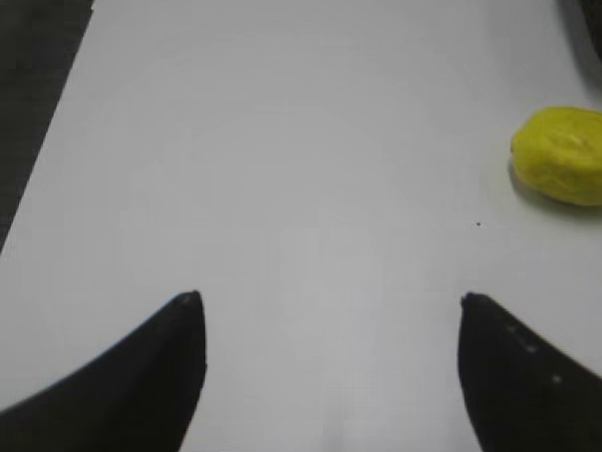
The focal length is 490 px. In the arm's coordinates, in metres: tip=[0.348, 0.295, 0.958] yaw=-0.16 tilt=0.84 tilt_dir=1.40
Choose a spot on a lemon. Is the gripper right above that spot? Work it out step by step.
Lemon: at (576, 157)
Where the gripper would land: (321, 403)
Error right in the picture ≈ 0.155 m
Error up in the picture ≈ 0.138 m
Picture right, in the arm's axes = (cos(yaw), sin(yaw)) = (cos(-0.16), sin(-0.16)) = (0.987, -0.159)
Picture up, in the arm's axes = (-sin(yaw), cos(yaw)) = (0.159, 0.987)
Move = error right × picture right + error up × picture up = 0.155 × (0.987, -0.159) + 0.138 × (0.159, 0.987) = (0.175, 0.112) m
New position = tip + move = (0.348, 0.295) + (0.175, 0.112) = (0.523, 0.407) m
Distance to move = √(0.175² + 0.112²) = 0.208 m
Lined up (within 0.02 m)? 0.208 ≥ 0.02, so no
